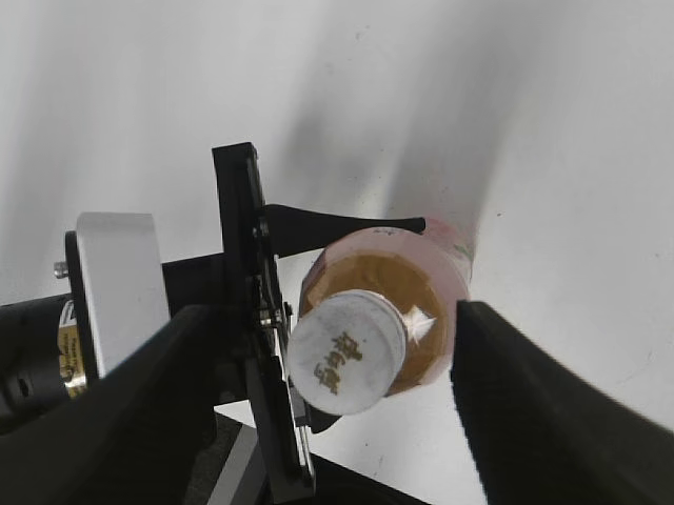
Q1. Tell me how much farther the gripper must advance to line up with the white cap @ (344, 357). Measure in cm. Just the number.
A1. 1.1

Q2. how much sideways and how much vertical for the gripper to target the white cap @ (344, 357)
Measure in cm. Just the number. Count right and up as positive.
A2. [0.3, -1.3]

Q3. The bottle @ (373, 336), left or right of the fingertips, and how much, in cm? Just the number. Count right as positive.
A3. 1.0

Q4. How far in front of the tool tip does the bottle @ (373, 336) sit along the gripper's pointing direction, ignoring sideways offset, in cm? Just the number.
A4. 1.2

